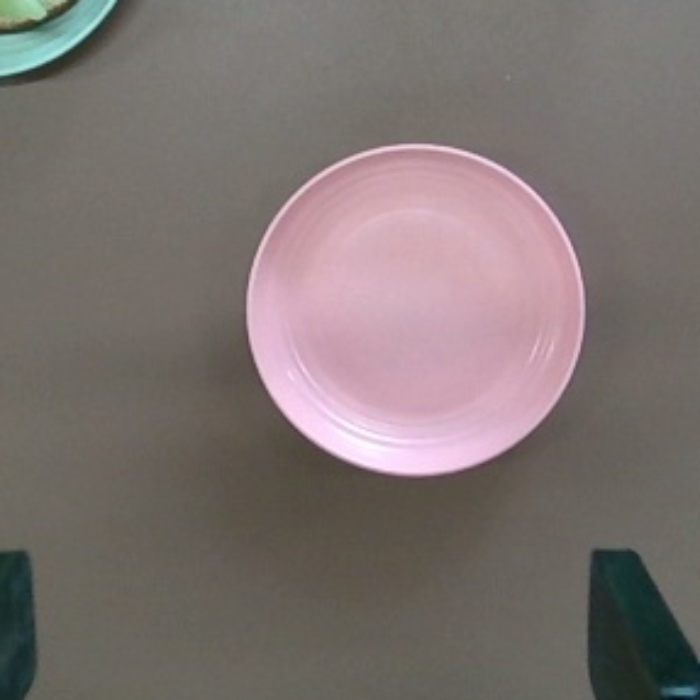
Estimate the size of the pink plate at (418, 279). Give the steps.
Physical size ≈ 19.6 cm
Edge pixels: (298, 427), (532, 192)
Size in the image = √((532 − 298)² + (427 − 192)²) = 332 px
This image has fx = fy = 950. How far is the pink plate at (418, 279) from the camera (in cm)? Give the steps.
Distance from the camera = focal length × physical size / size in the image = 950 × 19.6 / 332 = 56.1 cm
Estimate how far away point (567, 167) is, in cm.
56.7
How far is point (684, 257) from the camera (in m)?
0.570
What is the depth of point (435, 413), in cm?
57.5
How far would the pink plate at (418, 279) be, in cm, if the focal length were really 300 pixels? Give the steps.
Distance from the camera = focal length × physical size / size in the image = 300 × 19.6 / 332 = 17.7 cm
